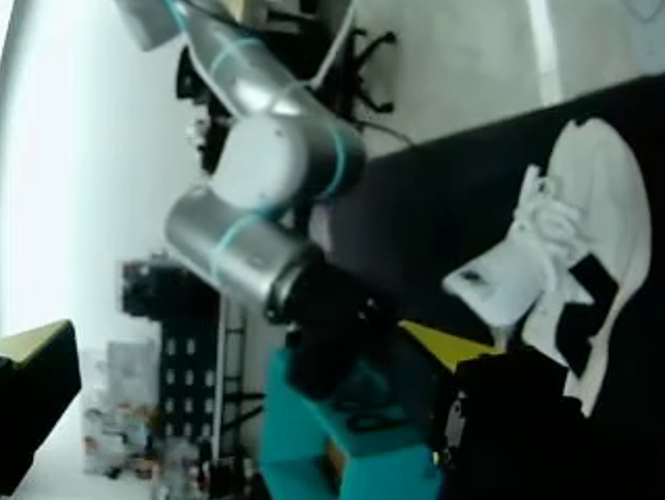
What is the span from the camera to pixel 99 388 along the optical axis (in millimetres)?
2934

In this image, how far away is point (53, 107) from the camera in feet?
8.537

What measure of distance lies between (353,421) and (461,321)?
0.638 ft

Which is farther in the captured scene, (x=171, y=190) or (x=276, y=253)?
(x=171, y=190)

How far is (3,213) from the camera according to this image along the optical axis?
2.557m

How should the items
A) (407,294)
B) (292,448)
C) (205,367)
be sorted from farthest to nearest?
(205,367) > (292,448) > (407,294)

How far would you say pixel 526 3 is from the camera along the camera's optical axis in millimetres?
1258

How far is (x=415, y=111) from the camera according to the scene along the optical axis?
6.568 ft

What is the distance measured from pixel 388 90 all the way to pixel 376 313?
208.0 cm

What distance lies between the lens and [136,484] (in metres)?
3.131

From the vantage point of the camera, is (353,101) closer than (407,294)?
No

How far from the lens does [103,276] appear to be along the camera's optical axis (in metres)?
2.857

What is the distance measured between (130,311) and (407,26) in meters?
2.364

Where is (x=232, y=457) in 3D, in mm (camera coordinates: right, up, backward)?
(-600, -1447, -2737)

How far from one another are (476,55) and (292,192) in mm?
1457

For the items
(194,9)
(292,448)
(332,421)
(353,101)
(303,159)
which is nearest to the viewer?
(303,159)

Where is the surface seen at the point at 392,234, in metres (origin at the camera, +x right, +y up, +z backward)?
(0.102, 0.024, -0.742)

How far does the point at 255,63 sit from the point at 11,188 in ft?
9.960

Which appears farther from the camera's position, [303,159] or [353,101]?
[353,101]

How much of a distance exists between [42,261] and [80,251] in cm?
31.1

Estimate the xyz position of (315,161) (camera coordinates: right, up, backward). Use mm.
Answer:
(-16, 89, -437)

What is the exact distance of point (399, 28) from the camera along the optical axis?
2073 millimetres

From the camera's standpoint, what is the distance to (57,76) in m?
2.583
